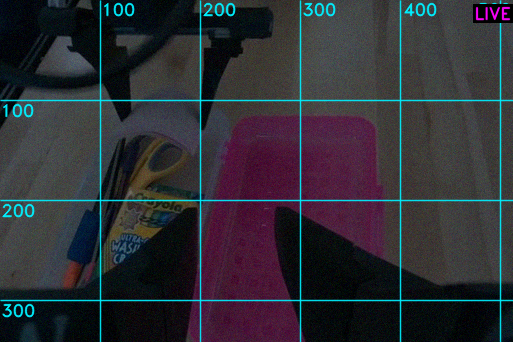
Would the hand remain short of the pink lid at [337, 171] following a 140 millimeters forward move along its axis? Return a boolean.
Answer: true
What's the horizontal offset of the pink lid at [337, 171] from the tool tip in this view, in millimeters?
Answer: 109 right
